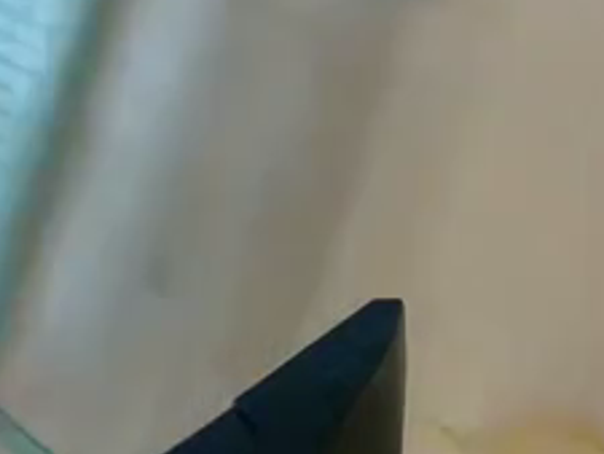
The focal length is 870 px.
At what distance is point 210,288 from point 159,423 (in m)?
0.07

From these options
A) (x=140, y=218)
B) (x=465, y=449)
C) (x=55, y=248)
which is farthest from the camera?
(x=55, y=248)

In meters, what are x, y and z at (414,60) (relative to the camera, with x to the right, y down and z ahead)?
(0.051, -0.075, 0.384)

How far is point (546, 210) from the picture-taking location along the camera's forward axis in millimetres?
330

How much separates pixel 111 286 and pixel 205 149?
97 millimetres

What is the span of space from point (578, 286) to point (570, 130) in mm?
61

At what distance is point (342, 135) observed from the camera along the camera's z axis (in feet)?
1.33

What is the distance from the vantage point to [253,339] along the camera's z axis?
16.77 inches

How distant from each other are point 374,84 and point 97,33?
142 millimetres

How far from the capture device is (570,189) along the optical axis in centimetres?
32.4

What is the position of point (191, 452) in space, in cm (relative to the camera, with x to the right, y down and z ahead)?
(-0.8, 1.7, 7.0)

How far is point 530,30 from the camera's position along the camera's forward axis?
34.6cm

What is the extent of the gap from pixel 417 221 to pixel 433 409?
0.08 metres

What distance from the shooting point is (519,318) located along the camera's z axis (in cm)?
33.3

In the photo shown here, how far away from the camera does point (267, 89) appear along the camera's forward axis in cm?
44.5

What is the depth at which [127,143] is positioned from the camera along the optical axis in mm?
514

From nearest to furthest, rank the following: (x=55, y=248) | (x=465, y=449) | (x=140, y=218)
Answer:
(x=465, y=449) → (x=140, y=218) → (x=55, y=248)

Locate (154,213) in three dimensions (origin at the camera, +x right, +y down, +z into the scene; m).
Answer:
(-0.077, -0.008, 0.488)

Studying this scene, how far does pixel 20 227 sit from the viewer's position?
11.86 inches

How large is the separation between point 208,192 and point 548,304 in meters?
0.20

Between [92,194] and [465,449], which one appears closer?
[465,449]
